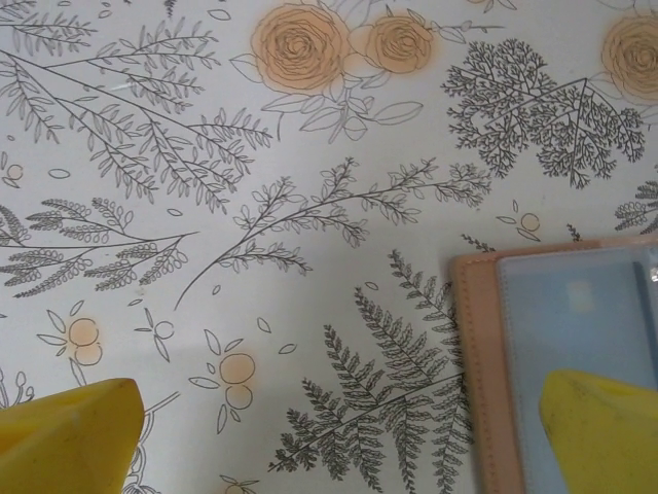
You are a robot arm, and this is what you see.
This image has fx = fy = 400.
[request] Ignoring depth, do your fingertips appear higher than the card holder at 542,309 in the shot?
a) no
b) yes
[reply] a
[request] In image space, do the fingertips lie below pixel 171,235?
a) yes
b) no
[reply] a
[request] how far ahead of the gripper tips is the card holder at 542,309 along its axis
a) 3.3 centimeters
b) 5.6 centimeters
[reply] b
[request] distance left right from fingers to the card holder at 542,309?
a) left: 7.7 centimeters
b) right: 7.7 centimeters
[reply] b
